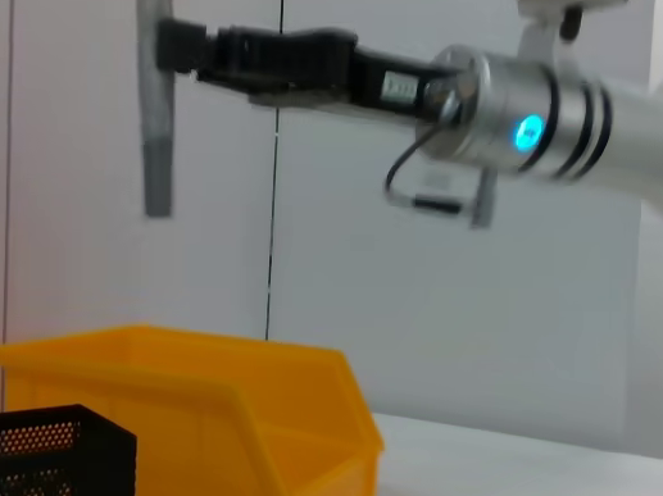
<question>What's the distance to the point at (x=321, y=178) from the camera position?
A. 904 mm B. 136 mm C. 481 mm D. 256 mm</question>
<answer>A</answer>
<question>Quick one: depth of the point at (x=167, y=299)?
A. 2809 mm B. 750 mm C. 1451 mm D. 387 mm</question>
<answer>B</answer>
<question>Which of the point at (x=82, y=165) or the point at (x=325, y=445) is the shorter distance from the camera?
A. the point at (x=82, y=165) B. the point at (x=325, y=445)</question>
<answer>B</answer>
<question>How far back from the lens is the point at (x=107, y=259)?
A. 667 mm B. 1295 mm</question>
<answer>A</answer>
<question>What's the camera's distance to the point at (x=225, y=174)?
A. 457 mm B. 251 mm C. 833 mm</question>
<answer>C</answer>
